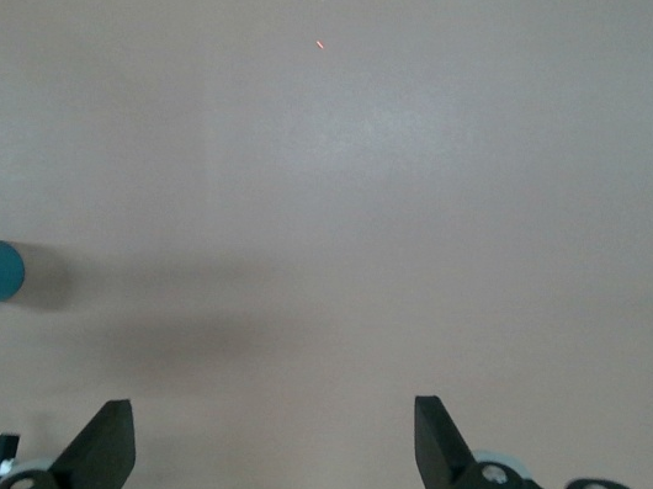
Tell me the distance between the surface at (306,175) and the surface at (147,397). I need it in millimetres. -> 347 mm
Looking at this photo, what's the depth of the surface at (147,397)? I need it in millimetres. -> 603 mm
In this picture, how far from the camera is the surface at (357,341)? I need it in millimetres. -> 613 mm
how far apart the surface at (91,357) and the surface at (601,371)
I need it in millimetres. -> 660 mm
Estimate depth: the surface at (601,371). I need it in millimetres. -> 642 mm
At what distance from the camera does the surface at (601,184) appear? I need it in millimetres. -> 609 mm
